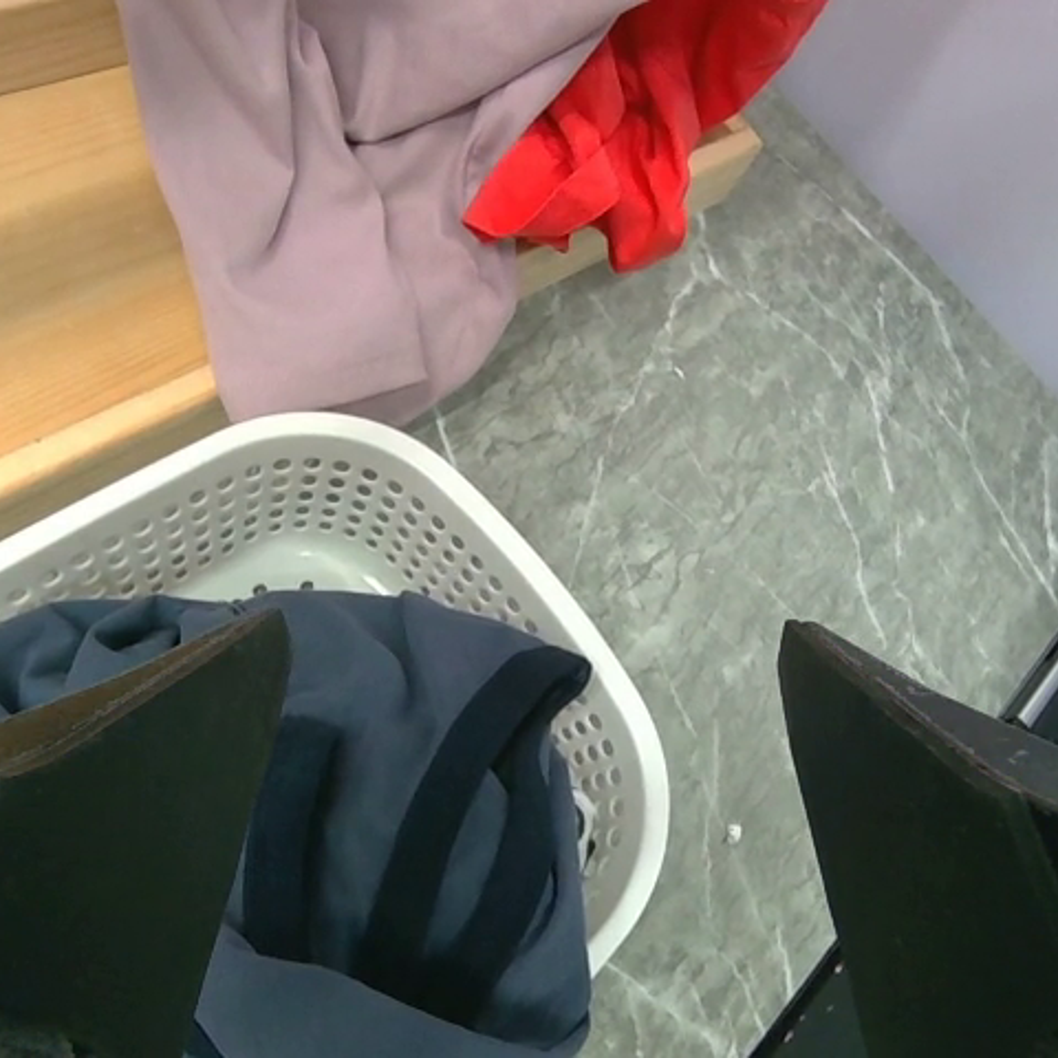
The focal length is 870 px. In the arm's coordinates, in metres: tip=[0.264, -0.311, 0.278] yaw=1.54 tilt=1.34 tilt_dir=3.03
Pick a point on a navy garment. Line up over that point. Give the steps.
Navy garment: pixel (393, 748)
Where the gripper would land: (406, 762)
Gap right in the picture ≈ -0.004 m
Gap up in the picture ≈ 0.004 m
Picture right, in the arm's axes = (cos(yaw), sin(yaw)) = (cos(1.54), sin(1.54)) = (0.031, 1.000)
Picture up, in the arm's axes = (-sin(yaw), cos(yaw)) = (-1.000, 0.031)
Move = gap right * picture right + gap up * picture up = -0.004 * (0.031, 1.000) + 0.004 * (-1.000, 0.031) = (-0.004, -0.004) m
Target = tip + move = (0.264, -0.311) + (-0.004, -0.004) = (0.260, -0.315) m
Length of the move = sqrt((-0.004)^2 + (-0.004)^2) = 0.006 m
Lined up to begin with (within 0.02 m)? 0.006 < 0.02, so yes
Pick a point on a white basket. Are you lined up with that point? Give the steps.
White basket: pixel (417, 474)
Where the gripper would land: (406, 762)
Gap right in the picture ≈ 0.001 m
Gap up in the picture ≈ 0.122 m
Picture right, in the arm's axes = (cos(yaw), sin(yaw)) = (cos(1.54), sin(1.54)) = (0.031, 1.000)
Picture up, in the arm's axes = (-sin(yaw), cos(yaw)) = (-1.000, 0.031)
Move = gap right * picture right + gap up * picture up = 0.001 * (0.031, 1.000) + 0.122 * (-1.000, 0.031) = (-0.122, 0.005) m
Target = tip + move = (0.264, -0.311) + (-0.122, 0.005) = (0.142, -0.306) m
Length of the move = sqrt((-0.122)^2 + 0.005^2) = 0.122 m
Lined up (within 0.02 m)? 0.122 >= 0.02, so no
